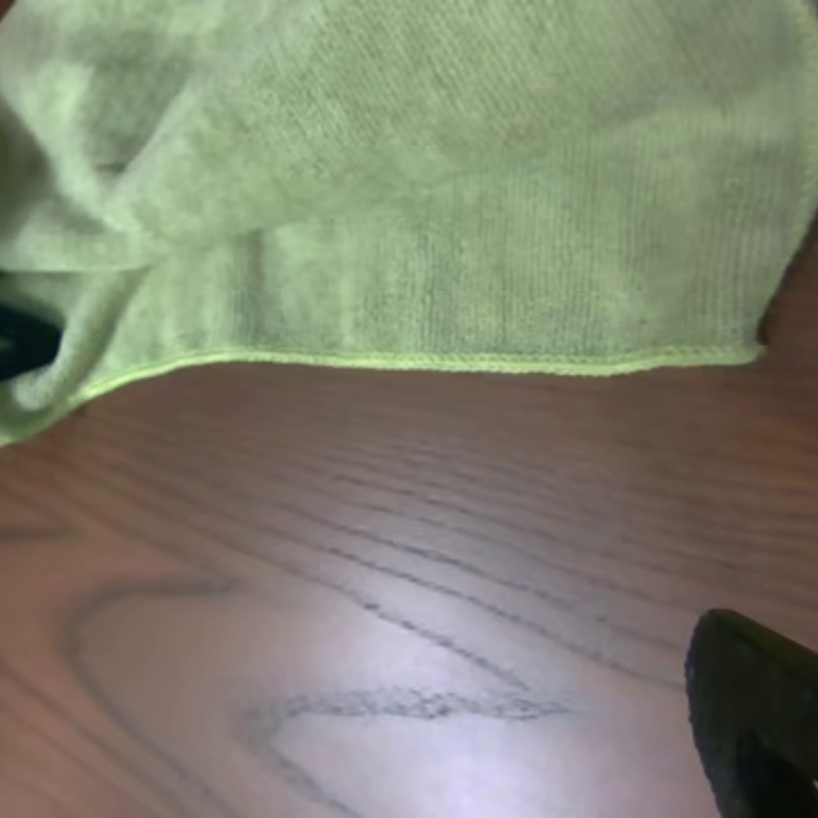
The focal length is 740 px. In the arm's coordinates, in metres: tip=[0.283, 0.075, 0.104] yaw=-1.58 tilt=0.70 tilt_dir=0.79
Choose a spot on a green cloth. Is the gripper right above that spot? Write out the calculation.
Green cloth: pixel (473, 185)
Going straight down, the gripper lands at: (541, 553)
Error right in the image ≈ -0.016 m
Error up in the image ≈ 0.099 m
Image right, in the arm's axes = (cos(yaw), sin(yaw)) = (cos(-1.58), sin(-1.58)) = (-0.009, -1.000)
Image up, in the arm's axes = (-sin(yaw), cos(yaw)) = (1.000, -0.009)
Move = error right * image right + error up * image up = -0.016 * (-0.009, -1.000) + 0.099 * (1.000, -0.009) = (0.099, 0.015) m
Target = tip + move = (0.283, 0.075) + (0.099, 0.015) = (0.382, 0.090) m
Length of the move = sqrt(0.099^2 + 0.015^2) = 0.100 m
Lined up (within 0.02 m)? 0.100 >= 0.02, so no
